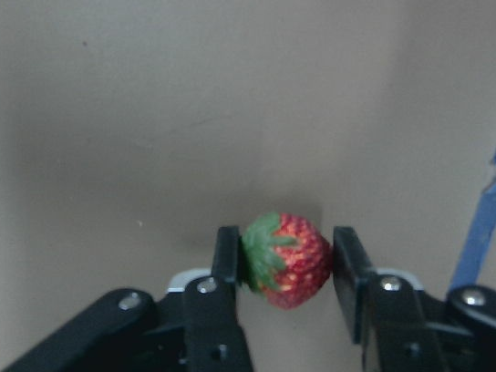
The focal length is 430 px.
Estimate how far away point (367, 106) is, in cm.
14.5
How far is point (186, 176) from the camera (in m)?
0.15
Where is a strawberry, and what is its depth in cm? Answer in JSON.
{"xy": [288, 255], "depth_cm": 13.3}
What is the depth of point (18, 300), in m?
0.17
